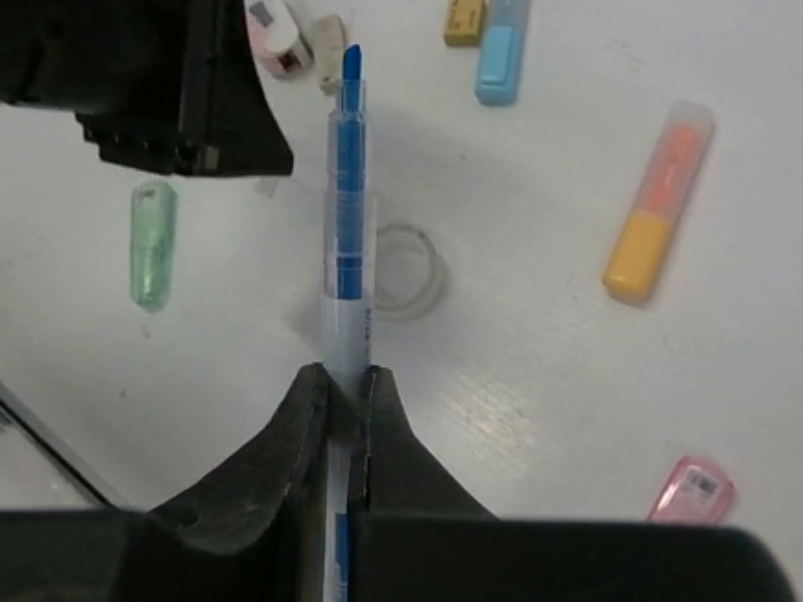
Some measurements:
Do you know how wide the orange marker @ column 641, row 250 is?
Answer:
2.3 cm
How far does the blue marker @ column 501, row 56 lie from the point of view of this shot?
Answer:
43.3 cm
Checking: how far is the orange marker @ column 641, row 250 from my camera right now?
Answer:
37.2 cm
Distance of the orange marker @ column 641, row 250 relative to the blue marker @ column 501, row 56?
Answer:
14.8 cm
